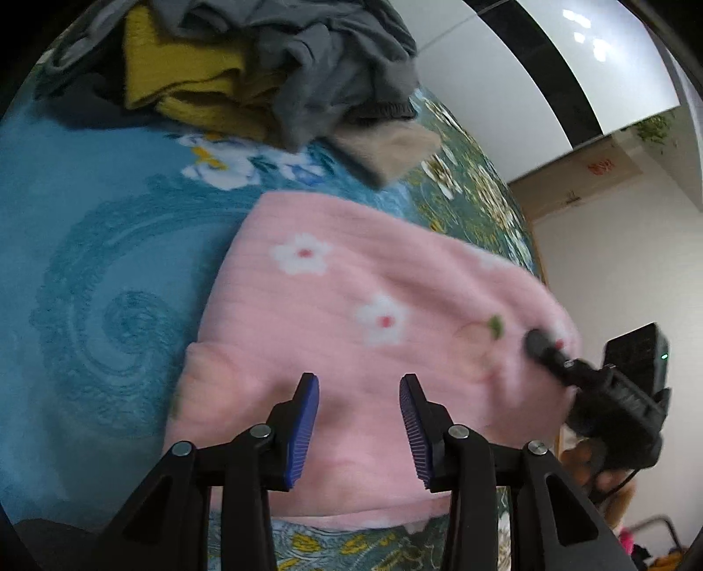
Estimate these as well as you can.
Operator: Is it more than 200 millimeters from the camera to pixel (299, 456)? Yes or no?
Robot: No.
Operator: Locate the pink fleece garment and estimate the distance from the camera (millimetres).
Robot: (352, 325), 162 millimeters
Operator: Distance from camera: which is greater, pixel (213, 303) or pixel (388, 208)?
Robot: Pixel (388, 208).
